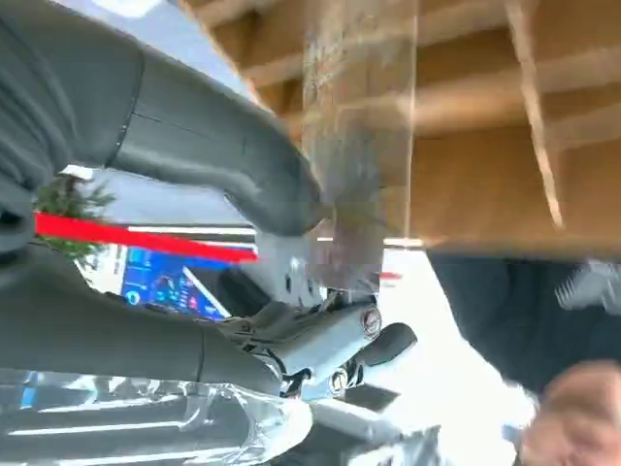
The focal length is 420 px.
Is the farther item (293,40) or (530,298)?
(530,298)

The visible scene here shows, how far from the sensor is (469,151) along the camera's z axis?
0.21 m

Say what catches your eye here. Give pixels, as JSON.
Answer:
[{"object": "card", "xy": [358, 146]}]

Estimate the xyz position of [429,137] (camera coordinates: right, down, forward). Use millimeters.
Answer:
(65, -52, 226)

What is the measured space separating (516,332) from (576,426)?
0.17m

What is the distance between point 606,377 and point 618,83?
2.369ft

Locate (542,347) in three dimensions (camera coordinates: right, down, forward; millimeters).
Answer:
(402, 197, 705)

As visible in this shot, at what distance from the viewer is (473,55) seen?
137 mm

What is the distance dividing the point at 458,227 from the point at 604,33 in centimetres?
10.8

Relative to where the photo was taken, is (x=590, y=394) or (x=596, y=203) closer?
(x=596, y=203)

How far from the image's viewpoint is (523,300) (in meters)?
0.73

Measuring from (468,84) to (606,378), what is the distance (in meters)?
0.74

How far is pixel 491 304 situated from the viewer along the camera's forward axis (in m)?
0.73

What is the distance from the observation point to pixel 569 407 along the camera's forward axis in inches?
24.80

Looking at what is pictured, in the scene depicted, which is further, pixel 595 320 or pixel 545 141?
pixel 595 320

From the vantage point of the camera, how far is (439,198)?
215 millimetres

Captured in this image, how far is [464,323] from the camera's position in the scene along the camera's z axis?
2.472ft

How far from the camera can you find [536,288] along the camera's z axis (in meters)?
0.73
